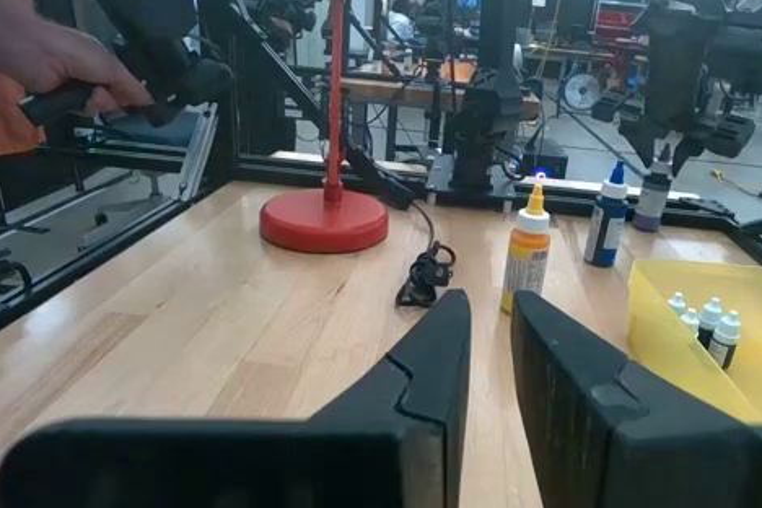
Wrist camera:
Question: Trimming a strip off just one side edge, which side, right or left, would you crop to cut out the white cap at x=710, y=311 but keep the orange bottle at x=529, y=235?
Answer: Right.

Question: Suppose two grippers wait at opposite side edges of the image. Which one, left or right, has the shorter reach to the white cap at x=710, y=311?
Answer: Right.

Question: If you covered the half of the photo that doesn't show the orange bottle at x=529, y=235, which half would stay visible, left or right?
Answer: Right.

